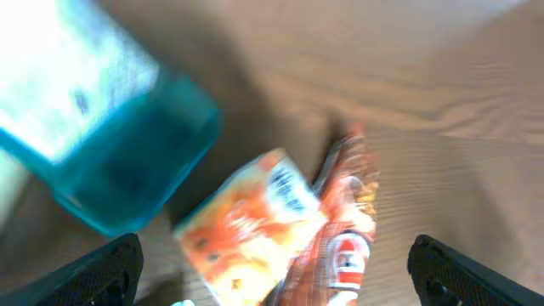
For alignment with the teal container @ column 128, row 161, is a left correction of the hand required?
Yes
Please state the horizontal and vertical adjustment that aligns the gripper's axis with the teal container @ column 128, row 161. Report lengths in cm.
Left: 5.8 centimetres / up: 2.0 centimetres
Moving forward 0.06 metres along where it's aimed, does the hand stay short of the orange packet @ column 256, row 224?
No
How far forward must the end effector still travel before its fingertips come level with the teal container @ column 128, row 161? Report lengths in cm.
2.8 centimetres
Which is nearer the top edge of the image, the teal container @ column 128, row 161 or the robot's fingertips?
The teal container @ column 128, row 161
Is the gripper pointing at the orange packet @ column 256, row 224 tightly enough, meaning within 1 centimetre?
No
